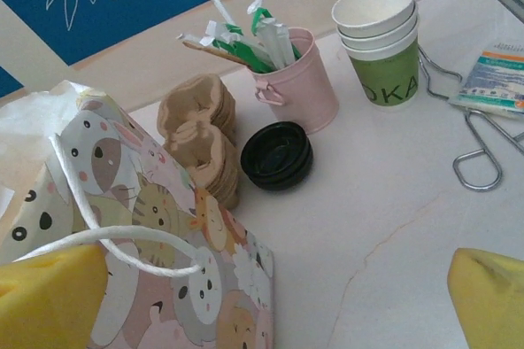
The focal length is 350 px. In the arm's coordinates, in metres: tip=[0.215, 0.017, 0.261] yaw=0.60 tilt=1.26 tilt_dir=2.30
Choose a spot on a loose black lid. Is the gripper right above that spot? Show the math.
Loose black lid: pixel (276, 154)
Going straight down, the gripper lands: below the picture
Offset right in the picture ≈ -0.095 m
Offset up in the picture ≈ 0.259 m
Picture right, in the arm's axes = (cos(yaw), sin(yaw)) = (cos(0.60), sin(0.60)) = (0.825, 0.565)
Picture up, in the arm's axes = (-sin(yaw), cos(yaw)) = (-0.565, 0.825)
Move = offset right * picture right + offset up * picture up = -0.095 * (0.825, 0.565) + 0.259 * (-0.565, 0.825) = (-0.225, 0.160) m
Goal = tip + move = (0.215, 0.017) + (-0.225, 0.160) = (-0.010, 0.177) m
Distance to move = sqrt((-0.225)^2 + 0.160^2) = 0.276 m
Lined up (within 0.02 m)? 0.276 >= 0.02, so no
